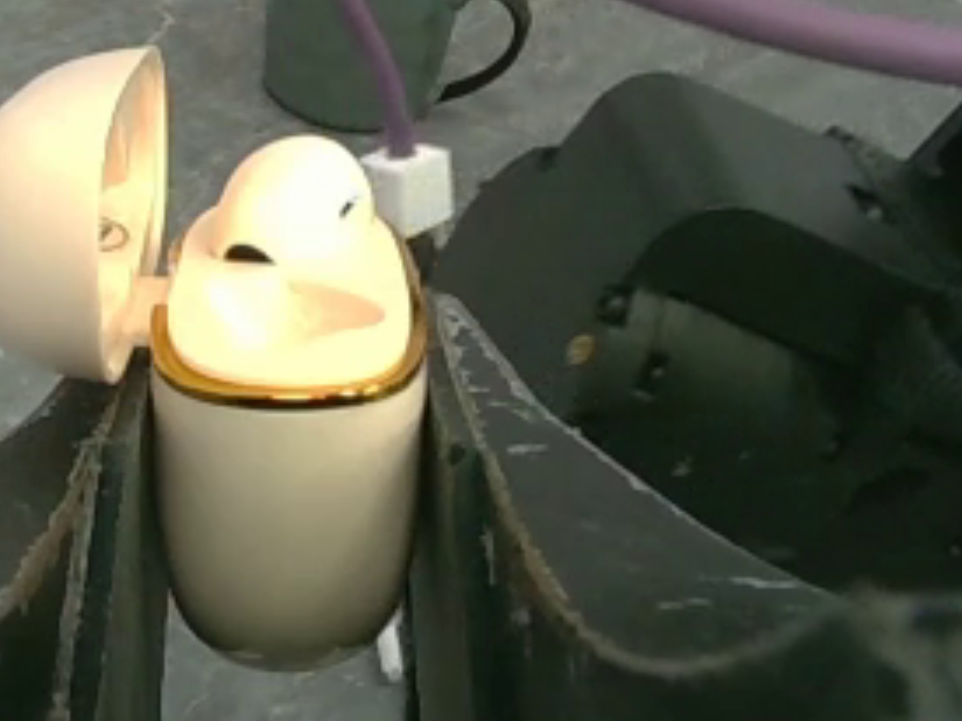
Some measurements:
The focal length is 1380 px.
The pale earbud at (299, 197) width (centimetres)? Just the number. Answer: 1.4
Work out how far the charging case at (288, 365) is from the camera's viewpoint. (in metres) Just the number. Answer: 0.105
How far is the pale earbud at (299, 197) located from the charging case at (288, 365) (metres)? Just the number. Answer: 0.026
